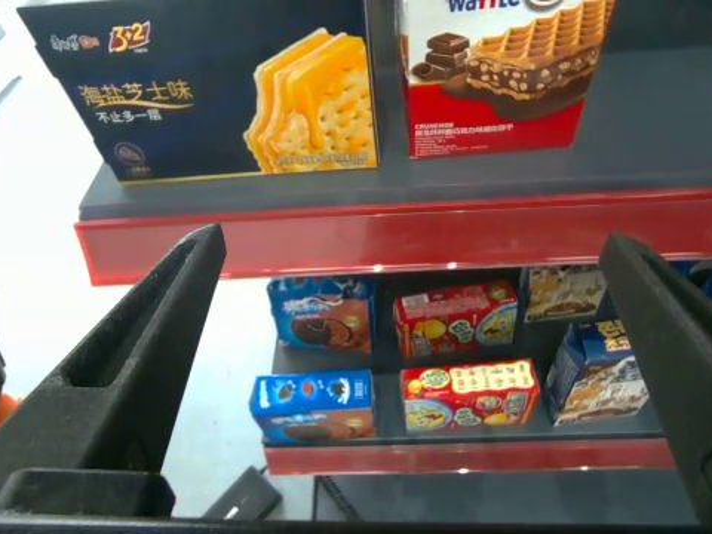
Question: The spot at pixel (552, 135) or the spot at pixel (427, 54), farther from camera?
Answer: The spot at pixel (552, 135).

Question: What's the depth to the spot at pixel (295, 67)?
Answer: Approx. 23.9 cm.

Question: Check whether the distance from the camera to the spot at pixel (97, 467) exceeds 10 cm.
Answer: No.

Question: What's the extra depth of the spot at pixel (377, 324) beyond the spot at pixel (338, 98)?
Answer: Approx. 34.7 cm.

